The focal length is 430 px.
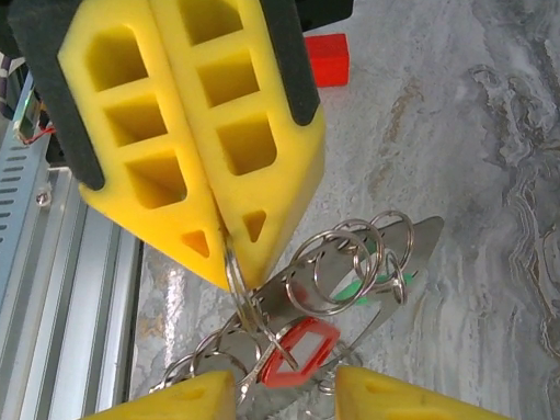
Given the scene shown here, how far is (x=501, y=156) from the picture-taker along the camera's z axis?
1.036 ft

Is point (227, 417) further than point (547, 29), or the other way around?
point (547, 29)

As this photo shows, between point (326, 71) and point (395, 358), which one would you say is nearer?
point (395, 358)

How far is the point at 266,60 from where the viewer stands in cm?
8.1

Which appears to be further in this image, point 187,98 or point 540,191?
point 540,191

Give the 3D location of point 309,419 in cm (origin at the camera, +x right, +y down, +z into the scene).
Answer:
(1.7, 11.9, 23.8)

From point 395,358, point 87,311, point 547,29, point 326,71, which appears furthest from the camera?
point 547,29

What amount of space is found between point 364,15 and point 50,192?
1.041 feet

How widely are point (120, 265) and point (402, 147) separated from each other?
226 mm

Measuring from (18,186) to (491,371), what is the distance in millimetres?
366

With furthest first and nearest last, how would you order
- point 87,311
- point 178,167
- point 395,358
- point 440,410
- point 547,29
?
point 547,29
point 87,311
point 395,358
point 178,167
point 440,410

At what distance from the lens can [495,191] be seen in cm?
30.1

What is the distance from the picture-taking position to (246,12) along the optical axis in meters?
0.080

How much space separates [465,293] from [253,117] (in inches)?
9.10

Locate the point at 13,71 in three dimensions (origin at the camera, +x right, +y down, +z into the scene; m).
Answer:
(-0.254, -0.132, 0.411)

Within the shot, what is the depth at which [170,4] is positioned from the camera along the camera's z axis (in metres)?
0.080

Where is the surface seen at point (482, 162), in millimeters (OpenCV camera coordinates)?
(149, -34, 315)

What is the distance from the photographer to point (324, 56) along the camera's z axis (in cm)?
34.4

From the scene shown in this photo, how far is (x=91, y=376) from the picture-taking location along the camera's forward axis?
0.861 feet

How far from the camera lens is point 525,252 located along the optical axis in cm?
27.6

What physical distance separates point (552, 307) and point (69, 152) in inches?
11.04

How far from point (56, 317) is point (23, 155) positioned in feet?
0.507

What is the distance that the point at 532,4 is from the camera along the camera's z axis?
39.5 centimetres
